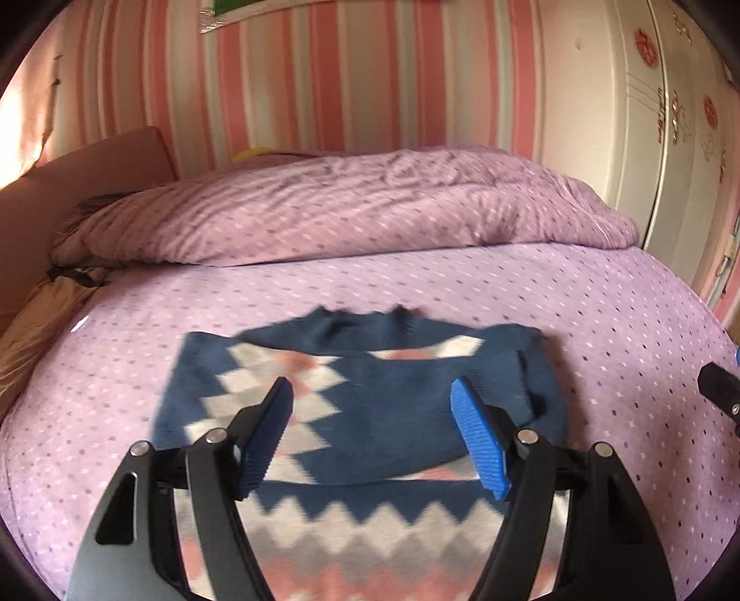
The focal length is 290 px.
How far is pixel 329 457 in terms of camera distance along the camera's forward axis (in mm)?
234

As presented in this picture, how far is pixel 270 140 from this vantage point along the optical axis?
4.268 feet

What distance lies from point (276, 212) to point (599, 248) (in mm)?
860

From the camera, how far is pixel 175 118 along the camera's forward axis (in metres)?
1.14

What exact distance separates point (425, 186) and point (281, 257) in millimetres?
388

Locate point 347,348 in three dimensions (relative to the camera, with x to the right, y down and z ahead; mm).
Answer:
(-31, 58, 371)

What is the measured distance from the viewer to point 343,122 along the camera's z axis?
1.26 m

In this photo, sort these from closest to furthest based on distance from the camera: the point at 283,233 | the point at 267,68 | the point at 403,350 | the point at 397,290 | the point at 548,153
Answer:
the point at 403,350 → the point at 397,290 → the point at 283,233 → the point at 267,68 → the point at 548,153

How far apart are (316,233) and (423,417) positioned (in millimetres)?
437

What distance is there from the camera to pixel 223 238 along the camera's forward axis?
0.57 metres

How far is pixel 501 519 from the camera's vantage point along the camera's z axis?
0.18 m

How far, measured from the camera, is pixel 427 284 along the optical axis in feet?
1.66

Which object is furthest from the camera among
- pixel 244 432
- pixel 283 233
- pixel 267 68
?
pixel 267 68

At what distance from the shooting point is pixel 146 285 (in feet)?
1.87

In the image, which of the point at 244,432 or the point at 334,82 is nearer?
the point at 244,432

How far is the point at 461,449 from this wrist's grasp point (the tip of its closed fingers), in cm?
16.7

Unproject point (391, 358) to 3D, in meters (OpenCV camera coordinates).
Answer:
(0.026, 0.068, 0.349)

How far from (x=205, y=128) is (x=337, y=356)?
1.67 m

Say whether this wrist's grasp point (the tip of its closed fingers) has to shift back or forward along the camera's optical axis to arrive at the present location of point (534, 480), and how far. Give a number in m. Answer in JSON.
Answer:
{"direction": "back", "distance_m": 0.076}

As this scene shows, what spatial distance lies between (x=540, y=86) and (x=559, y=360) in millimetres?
1604

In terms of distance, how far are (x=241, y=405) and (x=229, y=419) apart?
2.3cm

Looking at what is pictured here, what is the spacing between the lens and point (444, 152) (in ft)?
2.52

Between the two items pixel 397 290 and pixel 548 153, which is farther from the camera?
pixel 548 153

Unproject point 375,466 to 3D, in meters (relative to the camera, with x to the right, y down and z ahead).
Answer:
(0.004, 0.146, 0.226)

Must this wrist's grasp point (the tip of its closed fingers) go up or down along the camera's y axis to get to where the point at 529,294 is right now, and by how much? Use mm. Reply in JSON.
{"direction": "up", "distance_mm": 52}

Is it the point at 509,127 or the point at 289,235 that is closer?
the point at 289,235

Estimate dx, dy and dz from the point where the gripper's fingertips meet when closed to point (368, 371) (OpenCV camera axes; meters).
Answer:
(-0.003, 0.044, 0.197)
